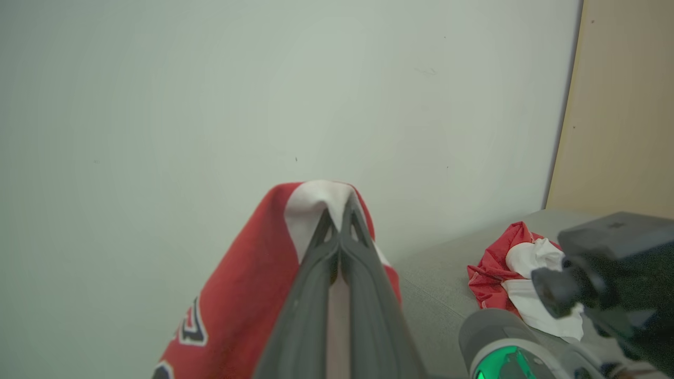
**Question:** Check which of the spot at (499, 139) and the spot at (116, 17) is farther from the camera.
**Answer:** the spot at (499, 139)

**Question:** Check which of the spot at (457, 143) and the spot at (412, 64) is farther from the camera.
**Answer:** the spot at (457, 143)

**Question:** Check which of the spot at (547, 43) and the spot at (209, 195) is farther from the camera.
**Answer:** the spot at (547, 43)

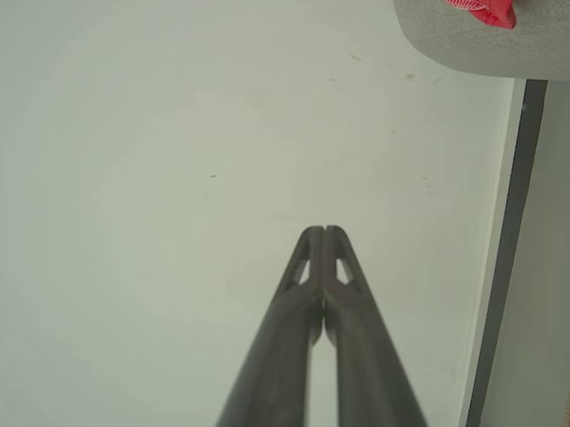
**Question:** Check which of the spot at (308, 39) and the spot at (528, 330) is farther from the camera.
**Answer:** the spot at (528, 330)

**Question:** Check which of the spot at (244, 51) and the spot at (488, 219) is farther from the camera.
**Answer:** the spot at (488, 219)

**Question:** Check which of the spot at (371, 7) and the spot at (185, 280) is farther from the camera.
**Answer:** the spot at (185, 280)

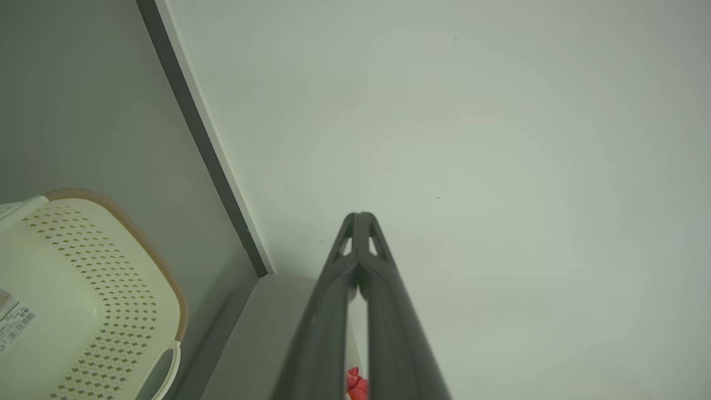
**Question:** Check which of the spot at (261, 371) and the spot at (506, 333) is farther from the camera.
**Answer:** the spot at (506, 333)

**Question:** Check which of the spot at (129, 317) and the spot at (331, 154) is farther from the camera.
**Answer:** the spot at (331, 154)

